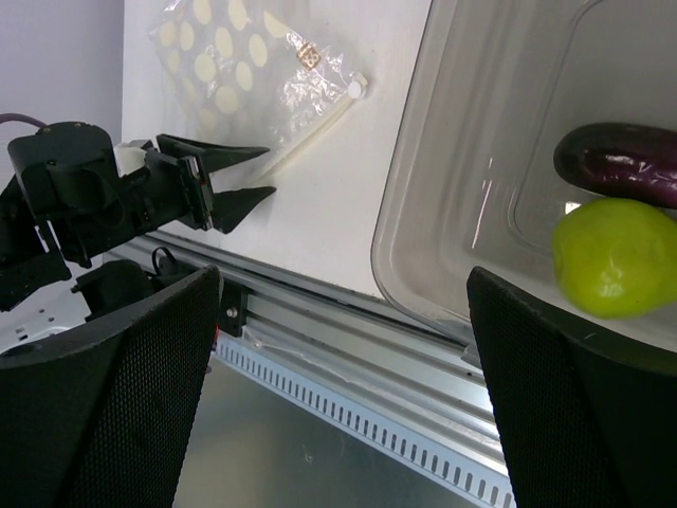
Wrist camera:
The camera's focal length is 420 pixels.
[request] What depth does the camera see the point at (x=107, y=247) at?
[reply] 37.3 cm
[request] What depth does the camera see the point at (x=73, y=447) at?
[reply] 6.9 cm
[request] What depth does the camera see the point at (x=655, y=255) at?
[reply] 22.0 cm
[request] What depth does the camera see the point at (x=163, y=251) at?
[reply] 59.3 cm
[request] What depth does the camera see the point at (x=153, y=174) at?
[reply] 42.0 cm
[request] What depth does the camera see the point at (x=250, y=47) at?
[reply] 51.0 cm
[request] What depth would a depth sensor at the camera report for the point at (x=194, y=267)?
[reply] 58.3 cm
